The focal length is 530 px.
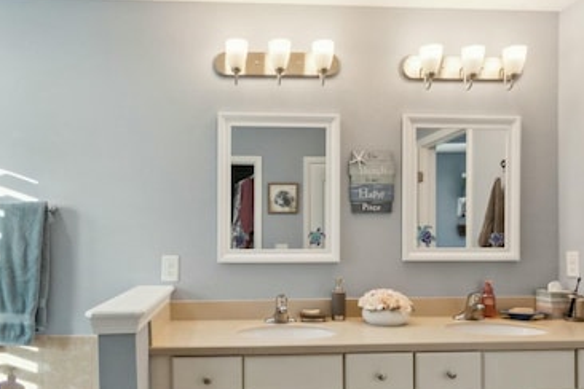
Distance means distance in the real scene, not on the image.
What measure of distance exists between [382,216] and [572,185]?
91 cm

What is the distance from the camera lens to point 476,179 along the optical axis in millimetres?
2697

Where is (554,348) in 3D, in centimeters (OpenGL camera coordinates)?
(100, -59, -205)

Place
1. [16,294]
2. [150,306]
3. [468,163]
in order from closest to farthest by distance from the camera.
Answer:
[150,306] → [16,294] → [468,163]

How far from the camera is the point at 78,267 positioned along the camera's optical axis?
7.93ft

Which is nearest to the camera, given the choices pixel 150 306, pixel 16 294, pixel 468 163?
pixel 150 306

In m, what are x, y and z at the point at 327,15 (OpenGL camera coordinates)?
(0.17, 0.86, -2.68)

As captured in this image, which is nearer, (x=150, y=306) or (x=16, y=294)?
(x=150, y=306)

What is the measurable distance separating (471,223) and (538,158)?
0.48 m

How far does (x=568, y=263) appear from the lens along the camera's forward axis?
2653 millimetres

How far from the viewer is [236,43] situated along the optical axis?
2.47 metres

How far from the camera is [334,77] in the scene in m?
2.66

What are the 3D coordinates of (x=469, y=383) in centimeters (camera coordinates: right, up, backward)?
(67, -72, -199)

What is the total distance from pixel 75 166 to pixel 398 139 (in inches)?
61.5

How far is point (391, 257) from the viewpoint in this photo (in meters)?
2.63

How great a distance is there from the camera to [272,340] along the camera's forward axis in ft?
7.02

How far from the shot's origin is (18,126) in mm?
2444

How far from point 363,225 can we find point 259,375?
1008 mm

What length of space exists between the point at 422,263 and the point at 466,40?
1132mm

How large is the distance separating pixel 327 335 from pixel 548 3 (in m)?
1.94

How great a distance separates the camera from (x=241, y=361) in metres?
1.89

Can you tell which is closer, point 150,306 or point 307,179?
point 150,306

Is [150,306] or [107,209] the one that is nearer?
[150,306]
